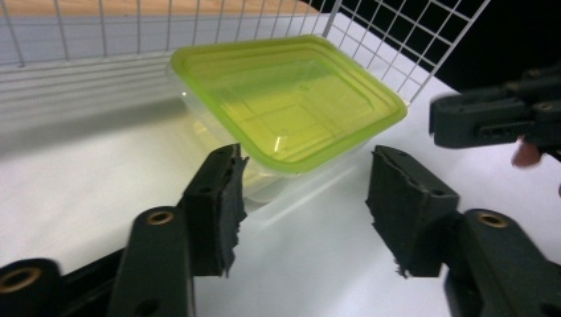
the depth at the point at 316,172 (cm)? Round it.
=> 24 cm
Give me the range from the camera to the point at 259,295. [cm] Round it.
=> 16 cm
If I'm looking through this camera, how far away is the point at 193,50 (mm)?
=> 195 mm
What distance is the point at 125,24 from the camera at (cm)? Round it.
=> 26 cm
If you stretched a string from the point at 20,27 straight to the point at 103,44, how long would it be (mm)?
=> 65 mm
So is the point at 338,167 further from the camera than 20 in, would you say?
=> nope
